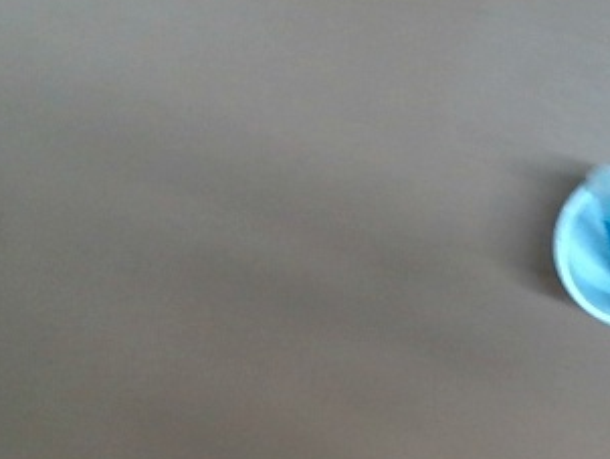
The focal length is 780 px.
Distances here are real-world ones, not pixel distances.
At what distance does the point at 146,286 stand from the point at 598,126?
13.64 inches

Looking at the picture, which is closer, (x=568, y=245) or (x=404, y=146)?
(x=568, y=245)

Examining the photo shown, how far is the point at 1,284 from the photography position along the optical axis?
2.131 feet

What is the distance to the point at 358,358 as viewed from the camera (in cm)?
56.2

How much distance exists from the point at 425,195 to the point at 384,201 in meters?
0.029

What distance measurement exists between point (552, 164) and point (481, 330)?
0.401ft

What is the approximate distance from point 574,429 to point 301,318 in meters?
0.211

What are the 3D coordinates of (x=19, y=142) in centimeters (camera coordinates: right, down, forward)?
(-21.2, -6.3, 63.2)

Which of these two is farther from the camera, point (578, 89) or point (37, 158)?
point (37, 158)

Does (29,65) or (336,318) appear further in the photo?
(29,65)

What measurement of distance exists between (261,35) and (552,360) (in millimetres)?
301

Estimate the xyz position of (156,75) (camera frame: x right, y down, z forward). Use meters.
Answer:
(-0.103, -0.107, 0.593)

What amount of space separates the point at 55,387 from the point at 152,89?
0.247 m

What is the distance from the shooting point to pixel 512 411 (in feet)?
1.738

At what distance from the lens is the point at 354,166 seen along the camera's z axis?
552mm

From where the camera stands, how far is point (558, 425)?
1.706ft

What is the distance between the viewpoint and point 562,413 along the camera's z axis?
1.702 ft

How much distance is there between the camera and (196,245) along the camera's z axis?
59.5 centimetres

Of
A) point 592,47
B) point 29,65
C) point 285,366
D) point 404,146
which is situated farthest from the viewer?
point 29,65

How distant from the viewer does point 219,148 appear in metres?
0.583

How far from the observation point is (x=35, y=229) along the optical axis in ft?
2.084

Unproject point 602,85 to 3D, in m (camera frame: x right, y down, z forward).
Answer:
(0.191, -0.093, 0.496)

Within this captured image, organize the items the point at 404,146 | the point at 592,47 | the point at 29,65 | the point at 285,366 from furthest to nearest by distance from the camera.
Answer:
1. the point at 29,65
2. the point at 285,366
3. the point at 404,146
4. the point at 592,47
